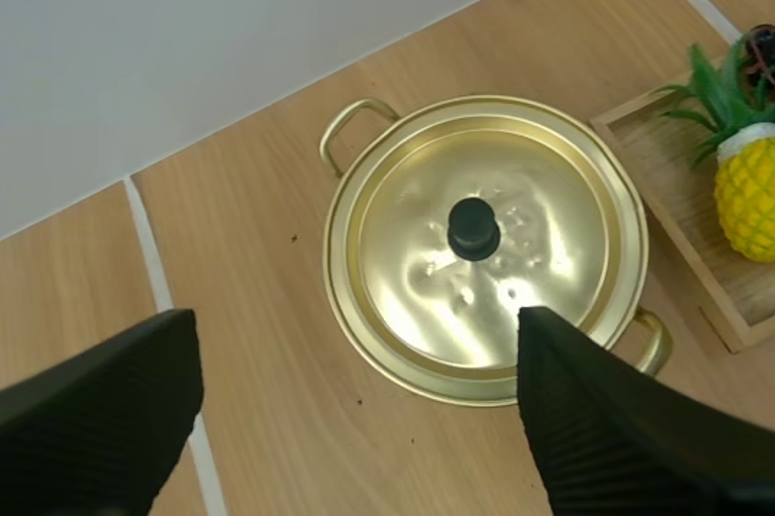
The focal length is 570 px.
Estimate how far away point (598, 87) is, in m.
0.400
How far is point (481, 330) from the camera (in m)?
0.277
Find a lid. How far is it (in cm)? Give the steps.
Location: (537, 294)
Edge pixels: (341, 326), (621, 168)
Apparent size = sqrt((621 - 341)^2 + (326 - 168)^2) = 322 px
Real size ≈ 16.8 cm
Distance = focal length * real size / apparent size = 570 * 16.8 / 322 = 29.7 cm
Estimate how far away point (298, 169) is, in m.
0.421
